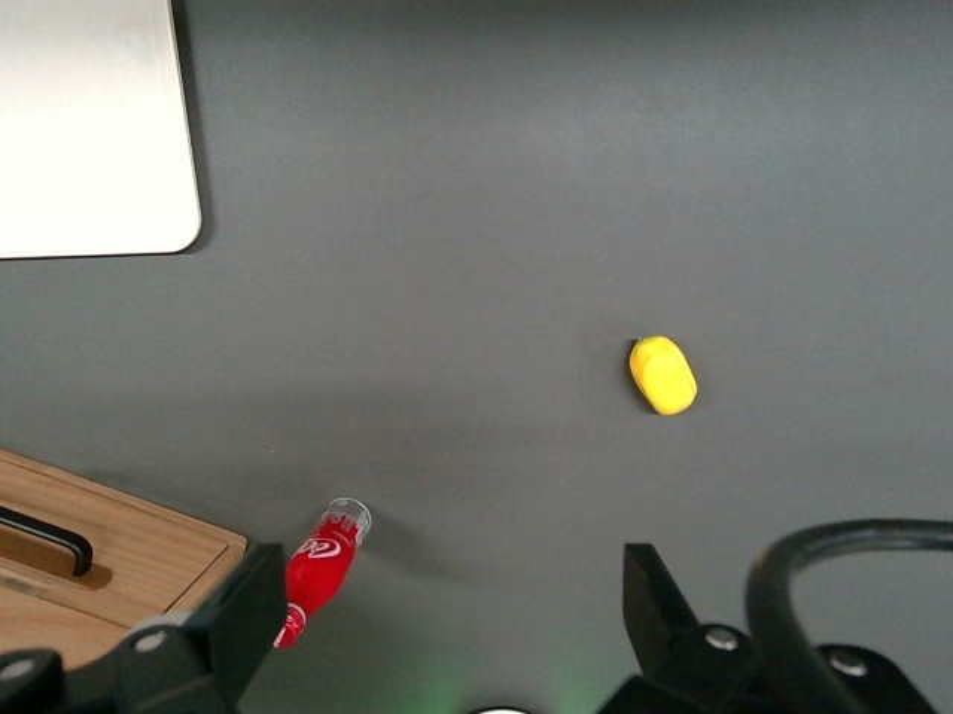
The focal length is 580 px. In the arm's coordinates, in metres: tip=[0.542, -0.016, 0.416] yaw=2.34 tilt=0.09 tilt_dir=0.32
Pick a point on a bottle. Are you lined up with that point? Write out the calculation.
Bottle: at (319, 565)
Going straight down, the gripper lands at: (493, 319)
Offset right in the image ≈ -0.156 m
Offset up in the image ≈ -0.206 m
Image right, in the arm's axes = (cos(yaw), sin(yaw)) = (cos(2.34), sin(2.34)) = (-0.696, 0.718)
Image up, in the arm's axes = (-sin(yaw), cos(yaw)) = (-0.718, -0.696)
Move = offset right × image right + offset up × image up = -0.156 × (-0.696, 0.718) + (-0.206) × (-0.718, -0.696) = (0.256, 0.031) m
Goal = tip + move = (0.542, -0.016) + (0.256, 0.031) = (0.798, 0.015) m
Length of the move = √(0.256² + 0.031²) = 0.258 m
Lined up (within 0.02 m)? 0.258 ≥ 0.02, so no
